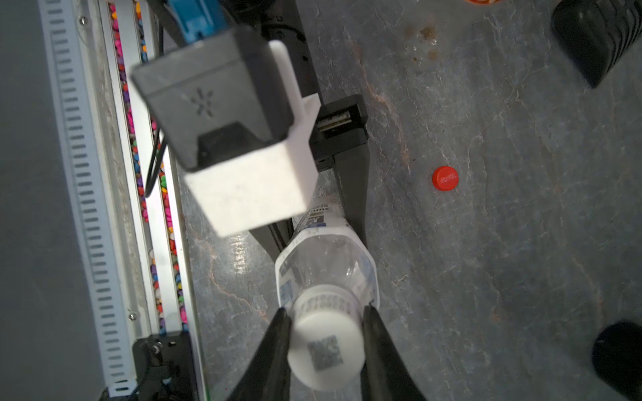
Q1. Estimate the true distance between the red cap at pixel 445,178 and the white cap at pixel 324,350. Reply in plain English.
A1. Around 262 millimeters.

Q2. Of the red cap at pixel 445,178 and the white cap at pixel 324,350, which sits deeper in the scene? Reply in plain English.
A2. Probably the red cap.

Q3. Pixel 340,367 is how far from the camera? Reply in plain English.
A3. The camera is 83 millimeters from pixel 340,367.

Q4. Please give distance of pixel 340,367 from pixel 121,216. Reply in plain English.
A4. 338 millimeters

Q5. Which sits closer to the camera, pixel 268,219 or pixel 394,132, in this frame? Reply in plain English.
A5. The nearer one is pixel 268,219.

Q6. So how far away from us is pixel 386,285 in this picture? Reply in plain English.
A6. Approximately 300 millimeters.

